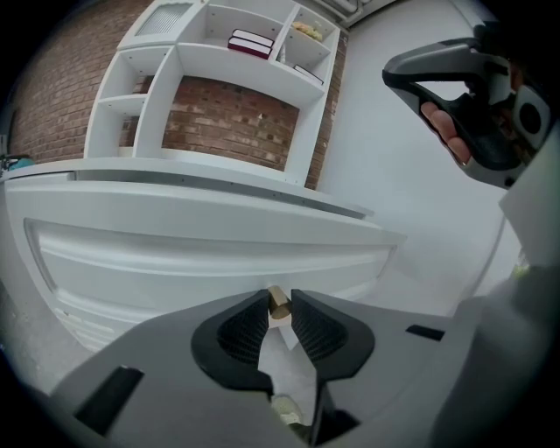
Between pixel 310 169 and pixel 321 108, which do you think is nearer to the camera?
pixel 321 108

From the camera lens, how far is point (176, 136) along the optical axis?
521 millimetres

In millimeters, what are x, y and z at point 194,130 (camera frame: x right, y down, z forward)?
(-468, -512, 552)

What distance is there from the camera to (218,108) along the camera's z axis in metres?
0.551

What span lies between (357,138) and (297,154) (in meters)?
0.407

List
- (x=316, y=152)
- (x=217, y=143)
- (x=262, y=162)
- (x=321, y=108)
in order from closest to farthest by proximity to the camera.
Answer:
(x=321, y=108) → (x=217, y=143) → (x=262, y=162) → (x=316, y=152)

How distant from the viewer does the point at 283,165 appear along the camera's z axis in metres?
0.830

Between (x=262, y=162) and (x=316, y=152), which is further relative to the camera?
(x=316, y=152)

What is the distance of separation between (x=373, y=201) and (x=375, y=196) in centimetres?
3.0

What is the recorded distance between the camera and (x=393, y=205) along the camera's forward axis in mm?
500

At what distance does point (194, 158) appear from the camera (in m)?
0.549

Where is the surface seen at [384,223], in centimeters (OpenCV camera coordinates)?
(49.0, -0.7, 53.5)

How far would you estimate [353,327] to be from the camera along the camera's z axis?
5.1cm

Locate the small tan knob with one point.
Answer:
(277, 304)

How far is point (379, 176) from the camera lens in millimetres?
560

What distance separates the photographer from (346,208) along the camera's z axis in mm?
257

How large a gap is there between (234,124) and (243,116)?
71 mm

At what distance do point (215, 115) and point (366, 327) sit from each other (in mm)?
926
